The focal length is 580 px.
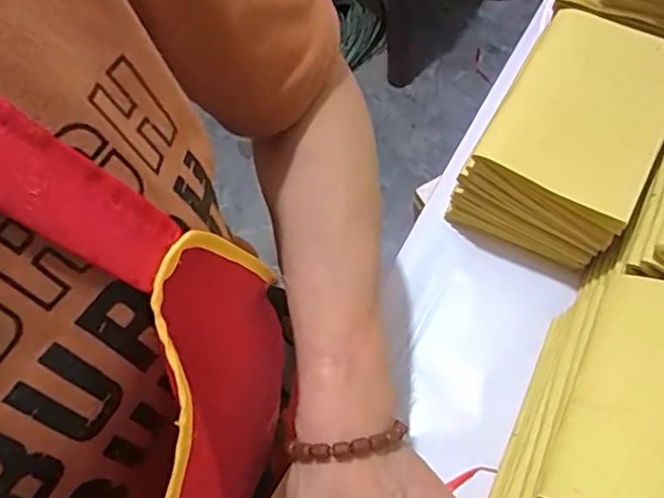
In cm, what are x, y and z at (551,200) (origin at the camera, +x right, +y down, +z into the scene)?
(15.2, -3.3, 39.3)

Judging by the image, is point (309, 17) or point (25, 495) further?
point (309, 17)

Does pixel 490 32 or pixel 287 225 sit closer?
pixel 287 225

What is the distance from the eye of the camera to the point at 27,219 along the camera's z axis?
6.33 inches

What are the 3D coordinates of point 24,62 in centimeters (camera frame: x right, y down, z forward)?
(-8.0, -4.8, 16.4)

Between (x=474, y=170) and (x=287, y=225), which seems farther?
(x=474, y=170)

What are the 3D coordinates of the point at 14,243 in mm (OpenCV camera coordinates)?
(-84, -1, 164)

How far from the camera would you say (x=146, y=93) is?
0.20m

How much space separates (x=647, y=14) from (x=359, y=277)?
1.268ft

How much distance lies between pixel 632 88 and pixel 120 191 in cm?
44.6

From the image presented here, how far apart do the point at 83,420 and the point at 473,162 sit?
310mm

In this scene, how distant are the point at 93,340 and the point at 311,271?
0.440ft

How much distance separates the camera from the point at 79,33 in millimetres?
178

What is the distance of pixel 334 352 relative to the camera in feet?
0.95

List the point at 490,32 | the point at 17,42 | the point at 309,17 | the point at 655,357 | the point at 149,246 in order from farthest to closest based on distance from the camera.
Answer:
the point at 490,32 → the point at 655,357 → the point at 309,17 → the point at 149,246 → the point at 17,42

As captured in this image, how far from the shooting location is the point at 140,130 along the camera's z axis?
0.635 ft

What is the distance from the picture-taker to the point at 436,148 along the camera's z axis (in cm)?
167.1

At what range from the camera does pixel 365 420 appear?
0.29 metres

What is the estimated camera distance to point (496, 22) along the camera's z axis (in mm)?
1905

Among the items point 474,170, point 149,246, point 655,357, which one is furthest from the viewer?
point 474,170

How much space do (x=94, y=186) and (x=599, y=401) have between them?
29.3 cm

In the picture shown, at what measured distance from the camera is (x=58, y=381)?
0.586 feet

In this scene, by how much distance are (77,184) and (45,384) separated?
5.9 cm
